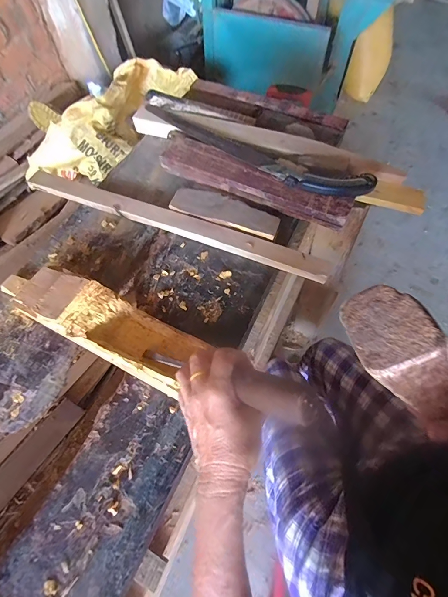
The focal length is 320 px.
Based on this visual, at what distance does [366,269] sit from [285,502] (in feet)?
3.689

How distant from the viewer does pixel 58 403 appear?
84.7cm

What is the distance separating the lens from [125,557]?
35.8 cm

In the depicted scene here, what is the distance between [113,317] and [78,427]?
283mm

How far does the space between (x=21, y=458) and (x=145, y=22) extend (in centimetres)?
230.0

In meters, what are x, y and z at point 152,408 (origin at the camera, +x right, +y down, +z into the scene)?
(-0.097, 0.150, 0.434)

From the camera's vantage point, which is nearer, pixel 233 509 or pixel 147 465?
pixel 233 509

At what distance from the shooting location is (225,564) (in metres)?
0.250

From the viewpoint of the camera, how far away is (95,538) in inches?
14.42

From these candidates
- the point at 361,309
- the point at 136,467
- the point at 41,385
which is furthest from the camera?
the point at 41,385

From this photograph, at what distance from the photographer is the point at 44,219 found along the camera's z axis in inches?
46.67

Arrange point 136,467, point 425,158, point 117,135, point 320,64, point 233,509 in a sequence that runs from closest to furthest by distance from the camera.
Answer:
point 233,509 → point 136,467 → point 117,135 → point 320,64 → point 425,158

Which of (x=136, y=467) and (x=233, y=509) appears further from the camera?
(x=136, y=467)

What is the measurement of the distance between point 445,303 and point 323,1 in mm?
1460

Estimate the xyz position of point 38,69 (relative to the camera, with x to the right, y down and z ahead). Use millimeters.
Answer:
(-816, -1010, 1405)

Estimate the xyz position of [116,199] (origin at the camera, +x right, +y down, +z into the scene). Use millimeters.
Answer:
(-200, -183, 592)

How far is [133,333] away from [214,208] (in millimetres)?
261

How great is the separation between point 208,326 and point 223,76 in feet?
5.648

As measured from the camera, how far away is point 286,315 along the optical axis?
731mm

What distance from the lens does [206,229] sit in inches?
21.85

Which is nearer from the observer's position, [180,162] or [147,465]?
[147,465]

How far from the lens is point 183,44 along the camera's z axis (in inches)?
72.60

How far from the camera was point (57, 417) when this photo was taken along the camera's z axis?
32.88 inches
